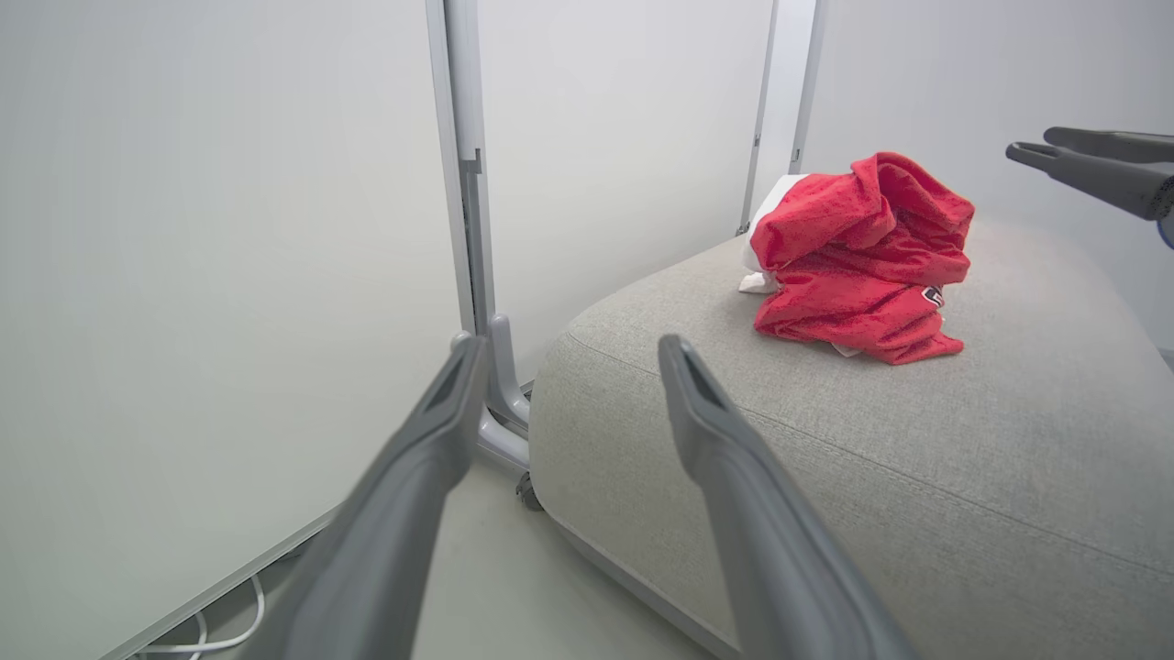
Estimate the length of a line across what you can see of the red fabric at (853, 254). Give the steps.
True size ~ 17.1 cm
Edges: (752, 246), (968, 264)
Size in the image = sqrt((968 - 752)**2 + (264 - 246)**2) = 217 px
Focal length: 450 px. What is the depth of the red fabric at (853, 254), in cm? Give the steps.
Depth = focal length * true size / size in the image = 450 * 17.1 / 217 = 35.5 cm
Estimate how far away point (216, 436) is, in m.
0.449
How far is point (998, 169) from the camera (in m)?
1.008
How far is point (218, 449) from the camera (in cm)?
45.3
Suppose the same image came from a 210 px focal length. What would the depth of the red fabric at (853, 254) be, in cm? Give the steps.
Depth = focal length * true size / size in the image = 210 * 17.1 / 217 = 16.5 cm
